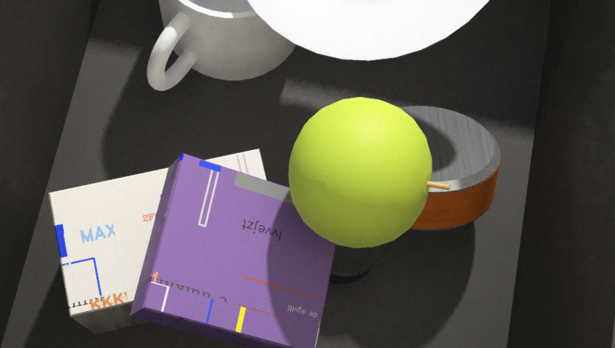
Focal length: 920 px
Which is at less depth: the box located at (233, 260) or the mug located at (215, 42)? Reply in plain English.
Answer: That would be the box.
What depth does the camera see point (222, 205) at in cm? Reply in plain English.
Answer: Maybe 43.6 centimetres.
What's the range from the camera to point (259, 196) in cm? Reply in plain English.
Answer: About 44.5 centimetres.
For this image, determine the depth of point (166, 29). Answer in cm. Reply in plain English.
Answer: That's 50.7 centimetres.
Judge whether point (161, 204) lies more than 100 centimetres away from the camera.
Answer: No
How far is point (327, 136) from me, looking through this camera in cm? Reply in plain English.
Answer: Estimated at 40.4 centimetres.
